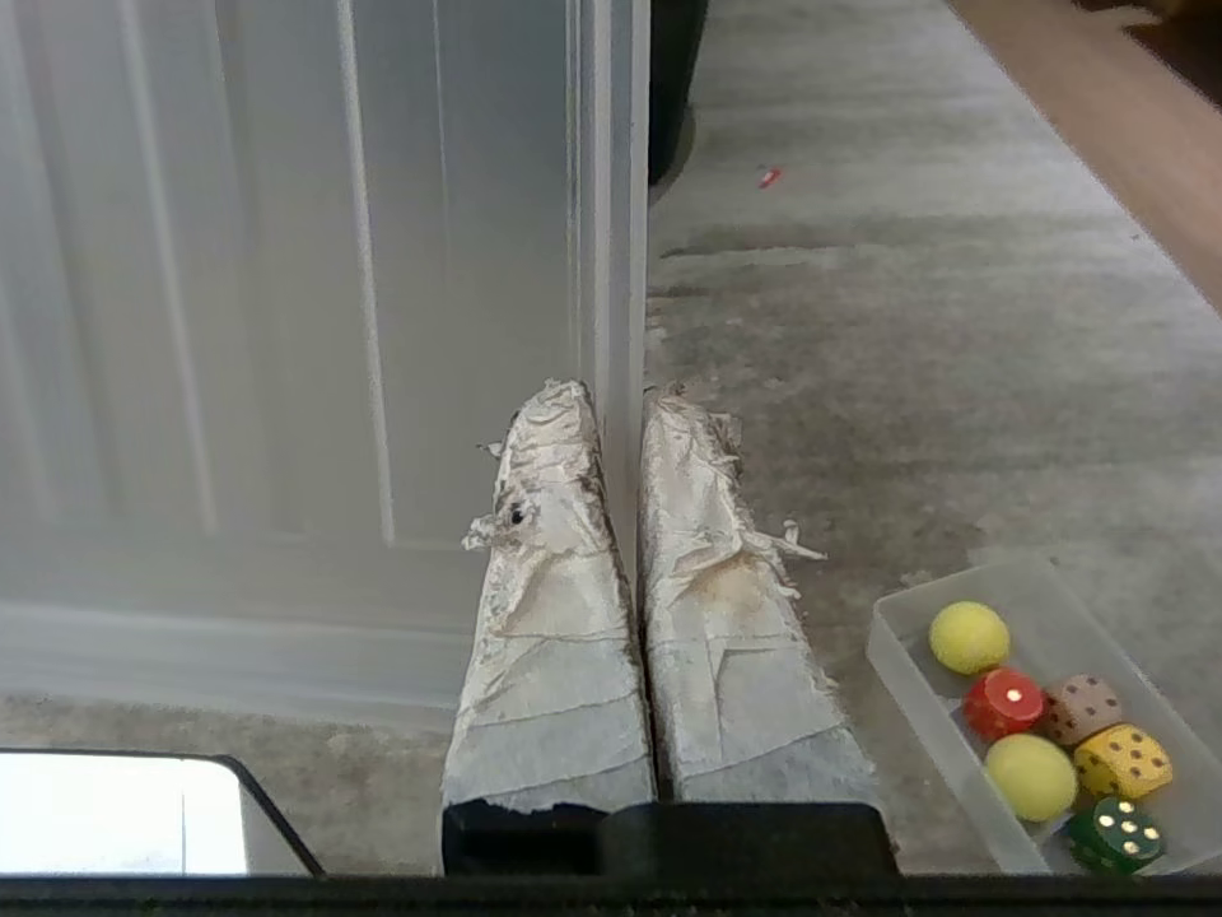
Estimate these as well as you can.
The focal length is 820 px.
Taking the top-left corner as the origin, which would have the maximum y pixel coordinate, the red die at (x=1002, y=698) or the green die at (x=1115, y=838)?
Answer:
The green die
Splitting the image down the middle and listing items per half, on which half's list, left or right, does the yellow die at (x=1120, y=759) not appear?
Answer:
Left
